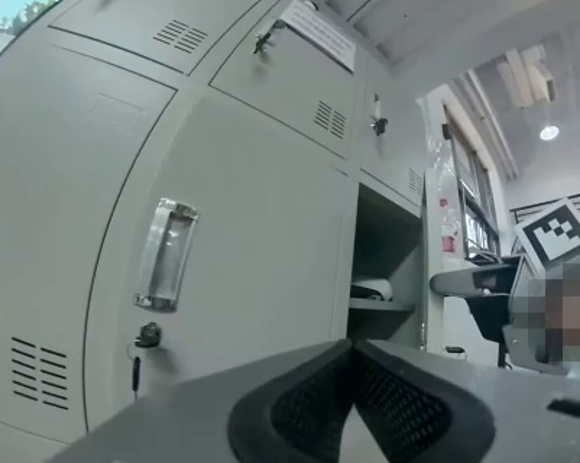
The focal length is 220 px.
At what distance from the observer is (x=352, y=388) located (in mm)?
92

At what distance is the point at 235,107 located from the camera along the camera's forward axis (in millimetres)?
295

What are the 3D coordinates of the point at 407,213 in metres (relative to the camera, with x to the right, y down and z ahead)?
(0.274, -0.045, 0.465)

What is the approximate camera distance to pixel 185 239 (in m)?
0.24

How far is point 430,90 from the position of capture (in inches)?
47.82

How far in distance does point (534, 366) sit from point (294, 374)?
22.4 cm

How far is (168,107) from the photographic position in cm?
25.1

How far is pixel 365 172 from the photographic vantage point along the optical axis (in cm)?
40.0

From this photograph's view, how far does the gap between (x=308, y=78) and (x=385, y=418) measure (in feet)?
1.59

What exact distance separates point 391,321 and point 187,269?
0.53 m

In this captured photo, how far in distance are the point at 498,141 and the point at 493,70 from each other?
1.71 meters

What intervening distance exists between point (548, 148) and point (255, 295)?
7474mm

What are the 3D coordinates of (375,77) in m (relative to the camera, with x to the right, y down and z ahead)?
(0.216, -0.442, 0.510)

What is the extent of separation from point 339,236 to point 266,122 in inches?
8.13

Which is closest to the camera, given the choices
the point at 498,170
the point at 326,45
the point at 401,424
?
the point at 401,424

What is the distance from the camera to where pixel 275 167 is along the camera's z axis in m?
0.31

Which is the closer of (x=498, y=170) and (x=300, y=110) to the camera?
(x=300, y=110)

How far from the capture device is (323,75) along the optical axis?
0.40 metres

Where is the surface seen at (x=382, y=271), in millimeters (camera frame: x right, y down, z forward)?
(275, 123, 610)

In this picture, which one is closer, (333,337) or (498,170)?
(333,337)

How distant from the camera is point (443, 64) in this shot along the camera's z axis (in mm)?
1001

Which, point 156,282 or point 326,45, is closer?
point 156,282

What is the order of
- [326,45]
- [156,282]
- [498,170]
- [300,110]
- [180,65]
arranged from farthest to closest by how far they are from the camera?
[498,170] → [326,45] → [300,110] → [180,65] → [156,282]
